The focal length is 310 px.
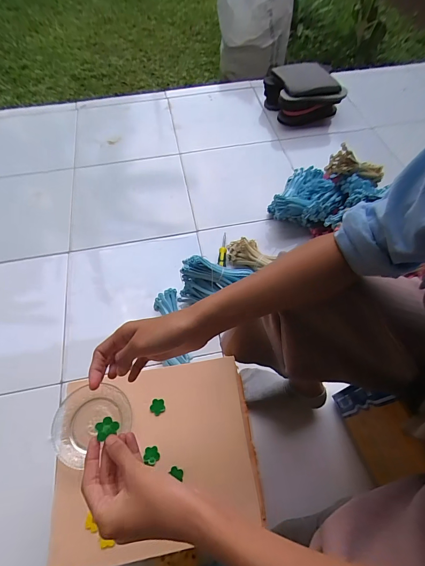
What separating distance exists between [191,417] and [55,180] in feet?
3.93

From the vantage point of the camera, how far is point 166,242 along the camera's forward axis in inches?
38.35

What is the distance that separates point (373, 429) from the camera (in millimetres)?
553

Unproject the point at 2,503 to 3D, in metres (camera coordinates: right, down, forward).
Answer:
(-0.436, 0.459, 0.638)

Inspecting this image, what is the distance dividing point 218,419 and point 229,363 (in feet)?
0.29

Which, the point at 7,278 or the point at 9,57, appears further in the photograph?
the point at 9,57

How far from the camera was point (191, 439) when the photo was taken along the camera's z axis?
18.25 inches

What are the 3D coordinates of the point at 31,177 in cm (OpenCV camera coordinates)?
(-70.0, -40.6, 118.4)

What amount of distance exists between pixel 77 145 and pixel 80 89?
2.883ft

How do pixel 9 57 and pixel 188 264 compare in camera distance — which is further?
pixel 9 57

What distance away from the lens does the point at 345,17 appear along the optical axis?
1913 millimetres

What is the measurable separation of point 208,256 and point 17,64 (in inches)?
74.15

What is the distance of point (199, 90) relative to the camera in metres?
1.29

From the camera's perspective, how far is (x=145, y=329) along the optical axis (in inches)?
12.05

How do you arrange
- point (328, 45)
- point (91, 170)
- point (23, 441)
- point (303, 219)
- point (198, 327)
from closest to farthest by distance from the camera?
point (198, 327) → point (23, 441) → point (303, 219) → point (91, 170) → point (328, 45)

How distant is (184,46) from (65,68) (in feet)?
2.44

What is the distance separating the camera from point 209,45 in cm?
198.8

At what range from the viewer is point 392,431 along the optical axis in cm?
49.7

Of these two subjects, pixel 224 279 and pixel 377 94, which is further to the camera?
pixel 377 94

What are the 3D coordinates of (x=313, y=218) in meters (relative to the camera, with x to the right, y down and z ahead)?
(0.280, -0.178, 0.845)

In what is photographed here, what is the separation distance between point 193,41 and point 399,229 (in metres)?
2.22

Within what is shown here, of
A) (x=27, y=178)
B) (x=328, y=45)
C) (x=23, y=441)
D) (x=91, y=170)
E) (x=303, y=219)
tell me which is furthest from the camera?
(x=328, y=45)

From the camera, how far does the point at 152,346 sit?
11.80 inches
